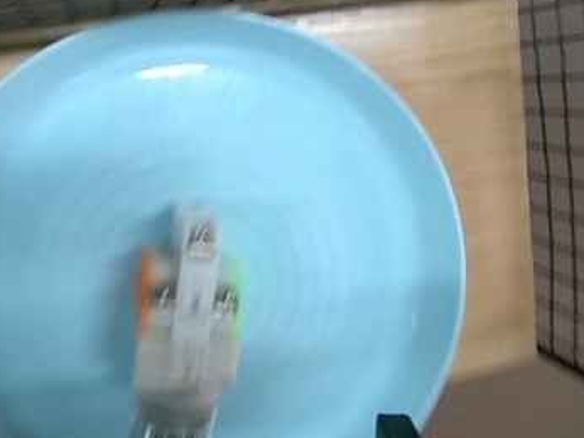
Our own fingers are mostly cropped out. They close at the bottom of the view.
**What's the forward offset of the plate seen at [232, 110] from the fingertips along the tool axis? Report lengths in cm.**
It's 7.5 centimeters.

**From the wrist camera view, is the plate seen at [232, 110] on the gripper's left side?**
nope

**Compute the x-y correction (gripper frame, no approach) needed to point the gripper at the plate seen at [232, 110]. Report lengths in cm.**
You'd move 1.2 centimeters to the right and 8.2 centimeters up.

